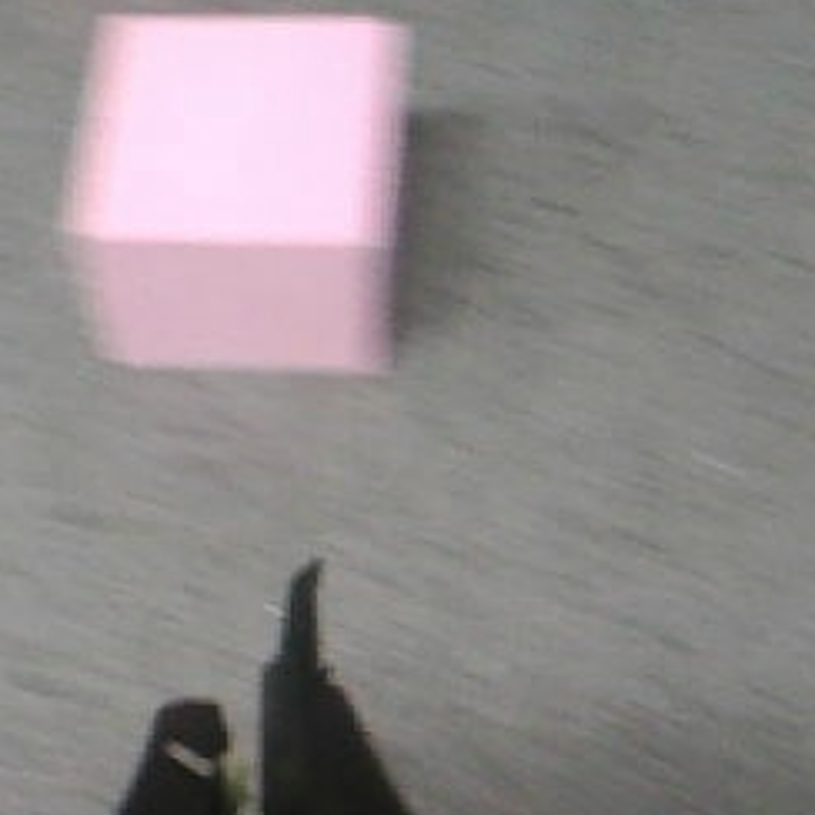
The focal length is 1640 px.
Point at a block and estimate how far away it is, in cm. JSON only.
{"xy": [232, 185], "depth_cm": 34.9}
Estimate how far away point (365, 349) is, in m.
0.380
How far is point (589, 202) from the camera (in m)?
0.411
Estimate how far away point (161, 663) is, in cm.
36.3
